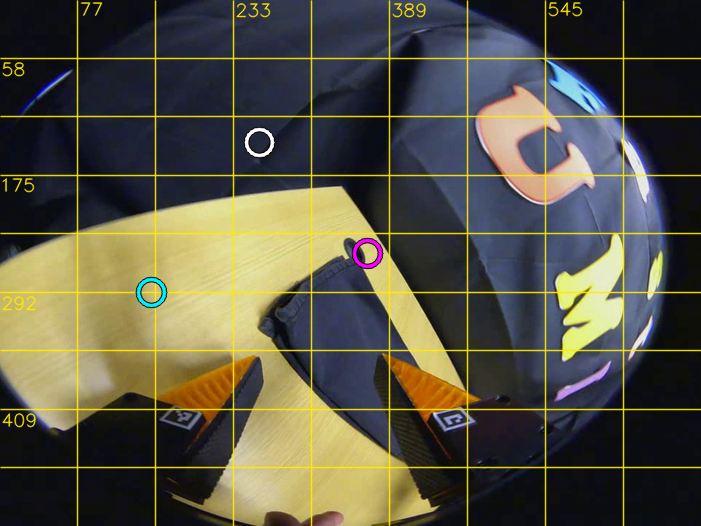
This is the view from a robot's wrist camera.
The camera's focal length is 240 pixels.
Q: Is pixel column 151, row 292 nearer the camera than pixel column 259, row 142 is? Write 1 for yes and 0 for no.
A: 1
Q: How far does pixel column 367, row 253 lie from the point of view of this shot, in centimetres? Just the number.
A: 43.6
